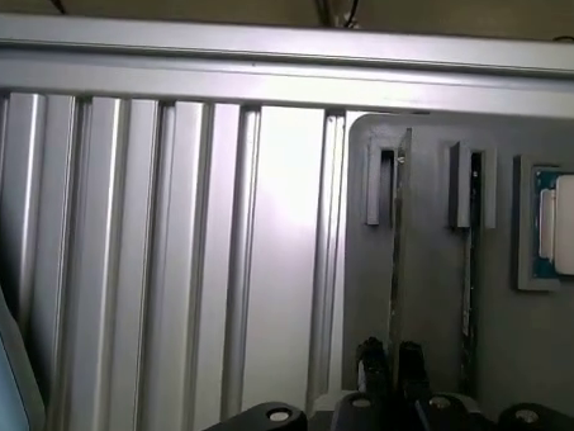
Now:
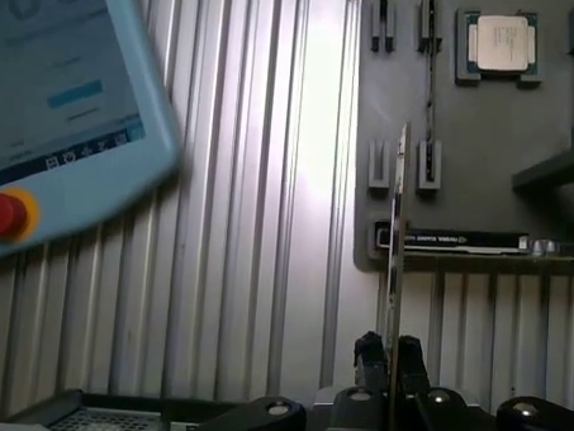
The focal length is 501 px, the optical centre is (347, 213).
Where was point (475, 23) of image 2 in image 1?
[552, 187]
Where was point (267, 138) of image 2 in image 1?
[195, 368]
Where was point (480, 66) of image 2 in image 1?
[560, 269]
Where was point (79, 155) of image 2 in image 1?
out of view
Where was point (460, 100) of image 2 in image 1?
[521, 317]
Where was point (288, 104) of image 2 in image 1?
[228, 310]
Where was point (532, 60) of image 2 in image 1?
out of view
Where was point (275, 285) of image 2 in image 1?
out of view
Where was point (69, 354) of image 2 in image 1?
out of view
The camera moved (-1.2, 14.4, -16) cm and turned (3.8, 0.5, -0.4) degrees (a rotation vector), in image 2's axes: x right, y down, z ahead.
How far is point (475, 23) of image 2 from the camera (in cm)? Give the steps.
Match in image 1: (552, 187)
Lens distortion: small
With the camera's turn undone = (552, 187) rotated by (-3.8, -0.5, 0.4) degrees = (547, 222)
Shift in y = 222 − 23 = 199 px
Pixels from centre = 222 − 213 = 9 px
Depth = (focal length × move down − pixels from centre × move ahead) / shift = (501 × 14.4 − 9 × (-16)) / 199 = (7214.4 − (-144)) / 199 = 7358.4 / 199 = 37.0 cm
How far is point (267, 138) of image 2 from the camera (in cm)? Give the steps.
Match in image 1: (195, 368)
Lens distortion: small
With the camera's turn undone = (195, 368) rotated by (-3.8, -0.5, 0.4) degrees = (185, 405)
Shift in y = 405 − 138 = 267 px
Pixels from centre = 405 − 213 = 192 px
Depth = (focal length × move down − pixels from centre × move ahead) / shift = (501 × 14.4 − 192 × (-16)) / 267 = (7214.4 − (-3072)) / 267 = 10286.4 / 267 = 38.5 cm
